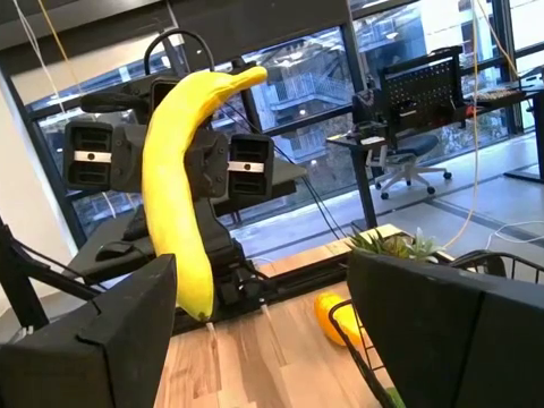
The Euclidean distance from the gripper fingertips to the banana at pixel 204,90 is 7.4 inches.
